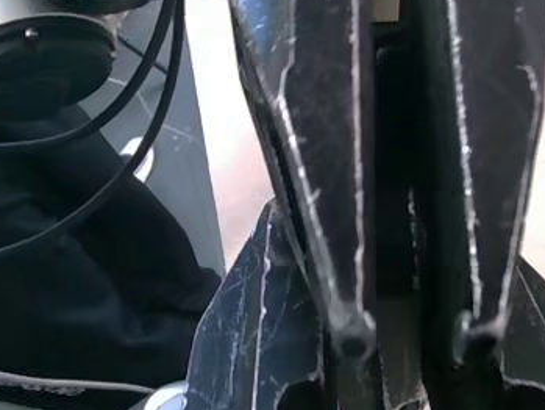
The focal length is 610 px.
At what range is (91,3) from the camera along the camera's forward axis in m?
0.222

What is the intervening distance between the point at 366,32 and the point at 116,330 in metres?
0.727

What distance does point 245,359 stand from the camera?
6.5cm

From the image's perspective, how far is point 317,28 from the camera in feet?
0.193

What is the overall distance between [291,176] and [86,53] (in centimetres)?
19.9

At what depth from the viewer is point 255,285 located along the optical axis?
72mm

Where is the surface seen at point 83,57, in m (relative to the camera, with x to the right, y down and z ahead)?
(-0.072, -0.057, 0.235)

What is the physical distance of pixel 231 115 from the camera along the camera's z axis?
364 mm

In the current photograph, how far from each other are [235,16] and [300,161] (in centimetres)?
1.9

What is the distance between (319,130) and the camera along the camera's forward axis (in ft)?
0.187

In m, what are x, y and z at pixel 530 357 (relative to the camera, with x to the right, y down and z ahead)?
(0.027, 0.016, 0.064)

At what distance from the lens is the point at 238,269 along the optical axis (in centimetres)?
7.5

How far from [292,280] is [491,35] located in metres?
0.035

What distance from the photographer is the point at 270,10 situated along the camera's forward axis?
0.061 metres

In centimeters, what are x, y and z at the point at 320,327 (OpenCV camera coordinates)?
(0.5, 1.3, 6.6)

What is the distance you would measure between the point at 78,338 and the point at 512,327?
695mm

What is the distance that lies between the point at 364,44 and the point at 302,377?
0.033 meters

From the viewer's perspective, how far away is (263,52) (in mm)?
60
